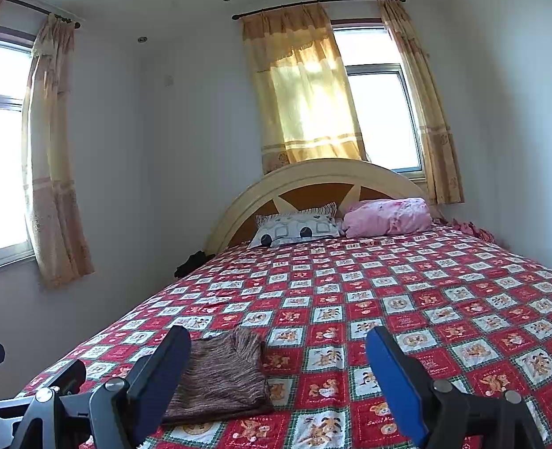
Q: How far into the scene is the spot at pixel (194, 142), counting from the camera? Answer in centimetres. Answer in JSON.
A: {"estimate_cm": 223.2}
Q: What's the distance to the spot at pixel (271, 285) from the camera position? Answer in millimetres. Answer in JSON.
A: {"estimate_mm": 1020}
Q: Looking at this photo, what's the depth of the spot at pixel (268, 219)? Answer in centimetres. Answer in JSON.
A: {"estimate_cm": 202.6}
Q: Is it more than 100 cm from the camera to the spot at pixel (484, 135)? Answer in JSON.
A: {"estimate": true}
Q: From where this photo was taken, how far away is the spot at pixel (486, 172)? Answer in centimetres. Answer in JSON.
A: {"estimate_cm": 173.6}
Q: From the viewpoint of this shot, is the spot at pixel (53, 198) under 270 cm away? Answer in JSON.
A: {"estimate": true}
